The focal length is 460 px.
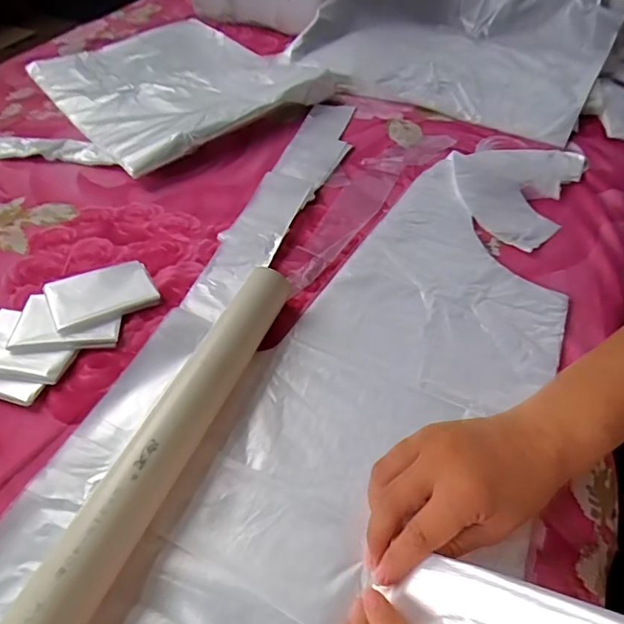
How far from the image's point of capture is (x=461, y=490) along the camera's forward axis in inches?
9.37

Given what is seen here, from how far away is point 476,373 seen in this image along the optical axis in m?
0.357

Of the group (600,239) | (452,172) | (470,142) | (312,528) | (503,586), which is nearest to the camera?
(503,586)

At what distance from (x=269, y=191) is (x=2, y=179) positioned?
317 mm

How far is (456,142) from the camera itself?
22.16 inches

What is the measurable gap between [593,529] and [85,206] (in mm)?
546

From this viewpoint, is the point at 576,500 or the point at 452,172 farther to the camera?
the point at 452,172

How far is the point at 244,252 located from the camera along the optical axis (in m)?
0.444

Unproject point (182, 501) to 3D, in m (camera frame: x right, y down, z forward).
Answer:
(-0.085, 0.124, 0.302)

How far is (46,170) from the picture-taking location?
54.6 centimetres

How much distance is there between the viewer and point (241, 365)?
0.342m

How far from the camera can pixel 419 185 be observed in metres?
0.508

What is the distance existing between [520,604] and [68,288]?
399 mm

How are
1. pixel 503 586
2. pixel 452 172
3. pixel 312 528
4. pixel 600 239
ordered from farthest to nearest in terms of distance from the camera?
pixel 452 172 > pixel 600 239 > pixel 312 528 > pixel 503 586

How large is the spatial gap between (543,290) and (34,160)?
1.914 feet

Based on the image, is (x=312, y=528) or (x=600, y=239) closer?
(x=312, y=528)

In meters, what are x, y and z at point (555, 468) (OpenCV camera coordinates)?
(0.139, 0.089, 0.259)

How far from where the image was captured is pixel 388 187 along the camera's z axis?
0.514 m

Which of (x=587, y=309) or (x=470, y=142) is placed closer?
(x=587, y=309)

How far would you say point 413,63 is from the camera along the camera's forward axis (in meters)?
0.650

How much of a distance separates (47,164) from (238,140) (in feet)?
0.749

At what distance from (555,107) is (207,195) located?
461 mm

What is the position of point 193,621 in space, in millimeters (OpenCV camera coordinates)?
(-67, 175, 261)
